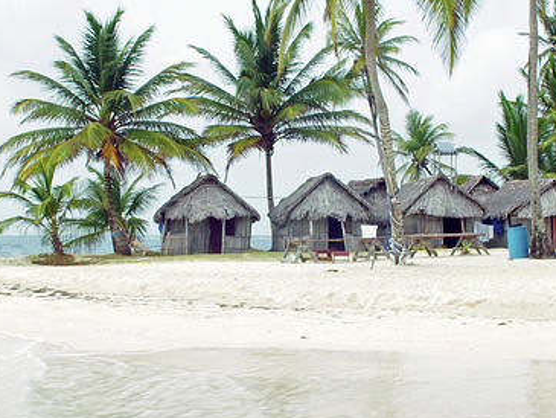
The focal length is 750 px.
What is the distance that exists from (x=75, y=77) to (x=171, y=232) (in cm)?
575

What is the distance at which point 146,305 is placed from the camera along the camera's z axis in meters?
9.92

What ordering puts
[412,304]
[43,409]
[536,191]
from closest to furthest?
[43,409] < [412,304] < [536,191]

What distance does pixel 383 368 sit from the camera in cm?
548

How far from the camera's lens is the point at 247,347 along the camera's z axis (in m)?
6.61

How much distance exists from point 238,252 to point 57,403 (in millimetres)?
19129

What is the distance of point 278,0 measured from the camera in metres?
15.1

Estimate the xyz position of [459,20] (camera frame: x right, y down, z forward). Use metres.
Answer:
(3.80, -3.93, 15.60)

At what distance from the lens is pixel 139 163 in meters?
22.0

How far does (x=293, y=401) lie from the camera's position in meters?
4.61

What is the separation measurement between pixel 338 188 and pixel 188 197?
16.0ft

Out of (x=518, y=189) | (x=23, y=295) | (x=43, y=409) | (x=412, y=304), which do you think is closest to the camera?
(x=43, y=409)

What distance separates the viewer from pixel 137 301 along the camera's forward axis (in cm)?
1059

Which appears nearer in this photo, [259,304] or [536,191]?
[259,304]

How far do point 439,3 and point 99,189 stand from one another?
12.4 m

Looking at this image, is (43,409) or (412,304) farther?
(412,304)

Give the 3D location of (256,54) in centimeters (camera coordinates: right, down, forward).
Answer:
(-65, -487, 2377)

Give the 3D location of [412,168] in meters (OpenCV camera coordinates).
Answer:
(6.21, -1.86, 34.38)

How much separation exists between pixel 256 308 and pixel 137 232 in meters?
15.2

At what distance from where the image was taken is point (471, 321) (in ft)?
25.0

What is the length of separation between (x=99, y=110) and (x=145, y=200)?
10.6 ft

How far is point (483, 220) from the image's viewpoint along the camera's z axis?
2802 cm

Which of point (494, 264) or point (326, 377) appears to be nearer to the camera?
point (326, 377)
